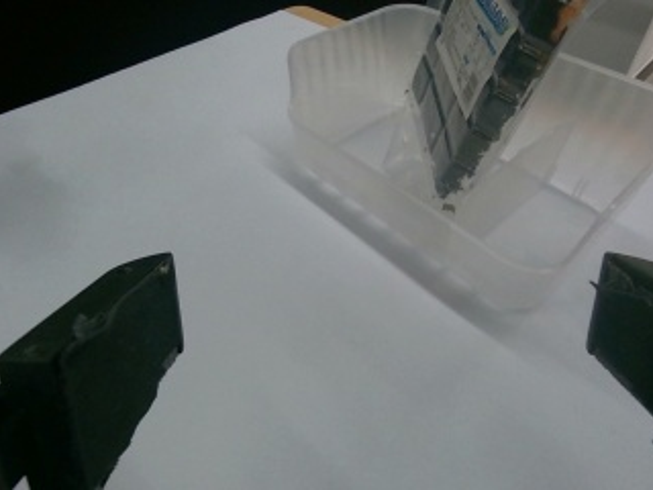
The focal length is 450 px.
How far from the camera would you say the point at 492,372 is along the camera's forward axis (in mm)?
240

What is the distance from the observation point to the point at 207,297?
28.6 cm

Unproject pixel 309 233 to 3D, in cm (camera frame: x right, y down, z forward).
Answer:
(-1.2, -0.8, 31.6)

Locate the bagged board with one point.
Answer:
(480,78)

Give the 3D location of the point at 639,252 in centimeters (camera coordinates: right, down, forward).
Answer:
(21.1, 0.5, 28.8)

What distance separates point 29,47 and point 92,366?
4.264ft

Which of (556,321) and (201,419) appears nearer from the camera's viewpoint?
(201,419)

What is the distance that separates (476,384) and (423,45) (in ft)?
0.910

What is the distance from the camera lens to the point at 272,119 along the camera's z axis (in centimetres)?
41.5

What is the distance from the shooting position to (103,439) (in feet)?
0.221

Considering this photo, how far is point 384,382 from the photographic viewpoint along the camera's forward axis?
240mm

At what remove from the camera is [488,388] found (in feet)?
0.767

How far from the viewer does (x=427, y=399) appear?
23.3cm

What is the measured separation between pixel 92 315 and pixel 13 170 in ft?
1.304

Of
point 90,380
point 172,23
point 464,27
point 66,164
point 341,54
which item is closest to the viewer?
point 90,380

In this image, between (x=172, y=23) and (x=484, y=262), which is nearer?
(x=484, y=262)

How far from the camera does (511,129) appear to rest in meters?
0.235

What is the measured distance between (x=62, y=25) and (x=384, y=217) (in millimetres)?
1161
